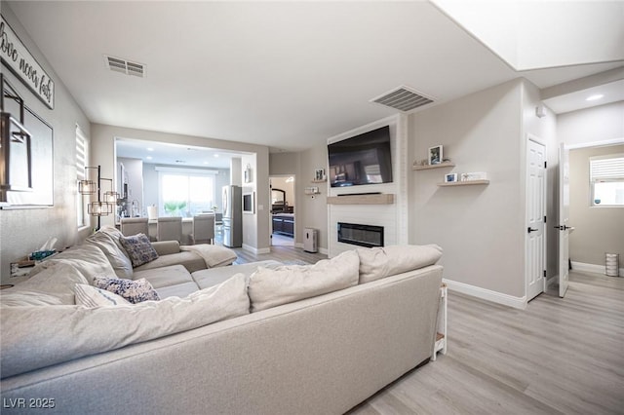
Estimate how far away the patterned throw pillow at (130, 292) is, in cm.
142.4
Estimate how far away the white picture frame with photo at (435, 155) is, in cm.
369.1
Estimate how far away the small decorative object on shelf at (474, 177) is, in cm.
322.6
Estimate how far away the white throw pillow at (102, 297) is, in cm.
108.9
